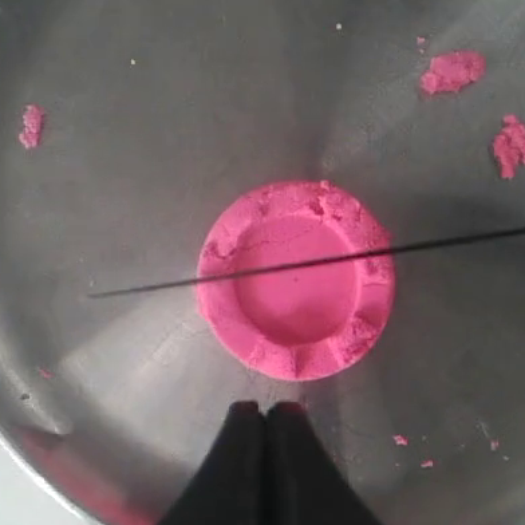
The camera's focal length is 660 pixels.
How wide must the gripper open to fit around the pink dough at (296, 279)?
Edge to edge, the pink dough at (296, 279) spans 62 millimetres.

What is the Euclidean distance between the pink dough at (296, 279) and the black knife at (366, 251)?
In the real scene, the pink dough at (296, 279) and the black knife at (366, 251) are separated by 23 millimetres, point to point.

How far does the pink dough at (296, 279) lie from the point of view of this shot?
The pink dough at (296, 279) lies at roughly 204 millimetres from the camera.

